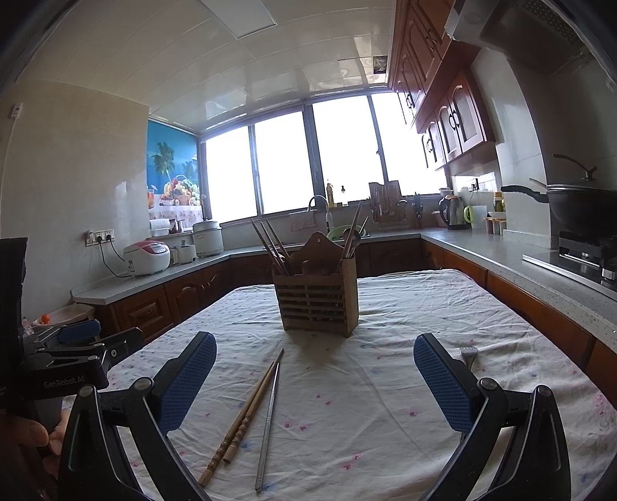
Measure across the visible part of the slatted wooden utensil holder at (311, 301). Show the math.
True span ≈ 15.7 cm
Edges: (280, 311), (357, 295)
Apparent span = sqrt((357 - 280)^2 + (311 - 295)^2) = 79 px
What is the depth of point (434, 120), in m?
1.332
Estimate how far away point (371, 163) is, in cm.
214.3
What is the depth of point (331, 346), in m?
0.383
